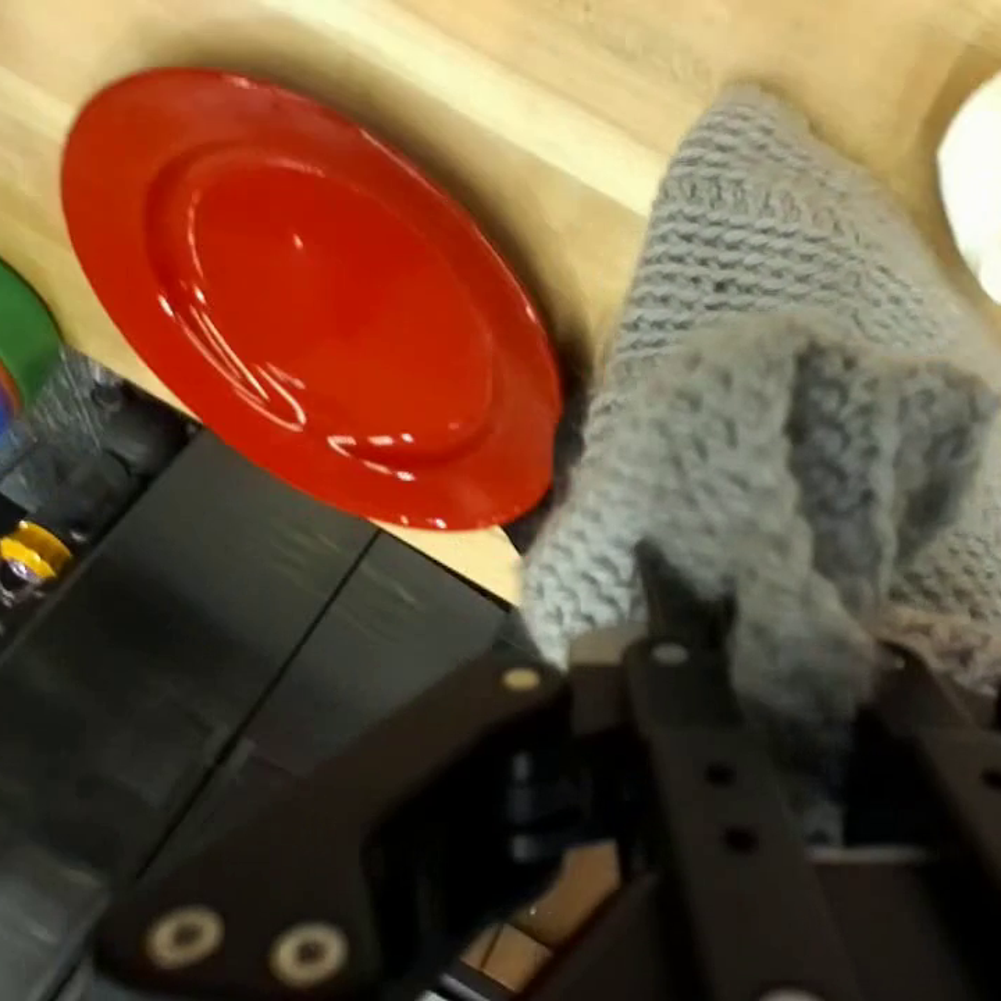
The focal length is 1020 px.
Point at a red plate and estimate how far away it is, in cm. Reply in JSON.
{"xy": [310, 294], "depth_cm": 46.5}
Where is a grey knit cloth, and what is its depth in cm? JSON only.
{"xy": [823, 442], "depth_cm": 13.7}
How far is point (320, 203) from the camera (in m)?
0.417
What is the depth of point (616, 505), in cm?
15.0
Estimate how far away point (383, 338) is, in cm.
46.4
